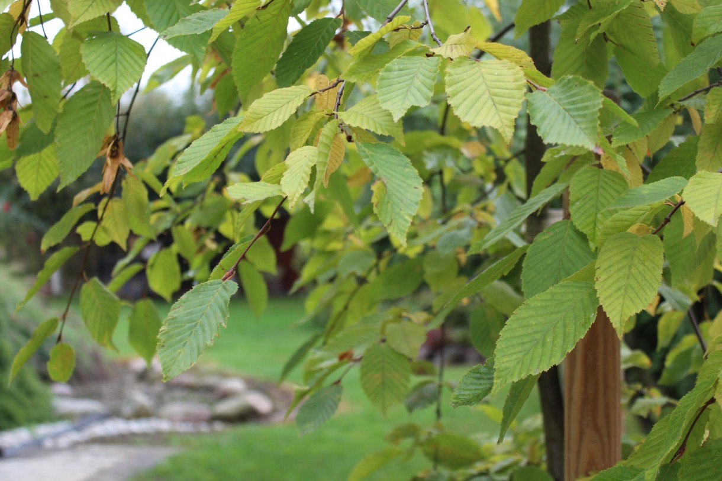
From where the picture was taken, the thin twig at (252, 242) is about 27 inches away.
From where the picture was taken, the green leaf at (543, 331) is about 26 inches away.
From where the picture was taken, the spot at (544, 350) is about 26 inches away.
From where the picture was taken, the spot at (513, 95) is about 25 inches away.
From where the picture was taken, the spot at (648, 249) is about 27 inches away.
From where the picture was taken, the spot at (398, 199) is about 25 inches away.
